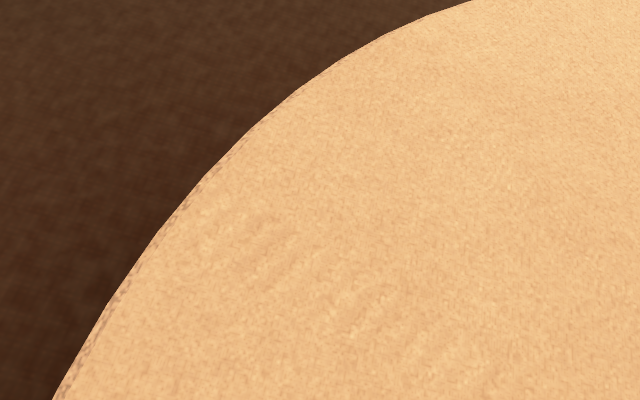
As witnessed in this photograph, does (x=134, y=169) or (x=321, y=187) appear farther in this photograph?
(x=134, y=169)

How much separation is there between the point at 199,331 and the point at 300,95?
0.218 m

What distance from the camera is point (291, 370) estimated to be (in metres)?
0.311

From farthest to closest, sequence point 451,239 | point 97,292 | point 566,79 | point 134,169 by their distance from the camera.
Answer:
point 134,169 > point 97,292 > point 566,79 > point 451,239

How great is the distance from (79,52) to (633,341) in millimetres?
1382

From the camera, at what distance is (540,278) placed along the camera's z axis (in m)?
0.369

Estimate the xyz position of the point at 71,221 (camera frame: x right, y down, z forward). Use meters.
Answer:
(-0.579, 0.050, 1.062)

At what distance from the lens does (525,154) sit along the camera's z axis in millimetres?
419

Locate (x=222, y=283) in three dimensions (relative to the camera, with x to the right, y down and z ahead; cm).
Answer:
(-7.0, 6.0, 32.9)

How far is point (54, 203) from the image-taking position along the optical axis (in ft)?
3.521

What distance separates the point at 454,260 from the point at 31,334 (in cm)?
95.0

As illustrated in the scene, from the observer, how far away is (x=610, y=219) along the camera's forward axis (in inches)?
15.87

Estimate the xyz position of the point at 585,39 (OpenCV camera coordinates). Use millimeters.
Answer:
(290, -175, 498)

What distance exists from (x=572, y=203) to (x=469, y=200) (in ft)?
0.320

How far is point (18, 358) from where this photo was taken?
92.9 cm

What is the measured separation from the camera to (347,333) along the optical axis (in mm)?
327

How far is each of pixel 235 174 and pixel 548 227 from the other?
0.268 metres

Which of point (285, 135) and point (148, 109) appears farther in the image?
point (148, 109)

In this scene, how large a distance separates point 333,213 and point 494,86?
219 millimetres

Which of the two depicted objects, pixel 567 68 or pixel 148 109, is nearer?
pixel 567 68

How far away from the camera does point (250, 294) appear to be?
12.93 inches

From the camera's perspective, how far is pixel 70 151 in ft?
3.719

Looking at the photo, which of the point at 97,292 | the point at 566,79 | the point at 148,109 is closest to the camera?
the point at 566,79
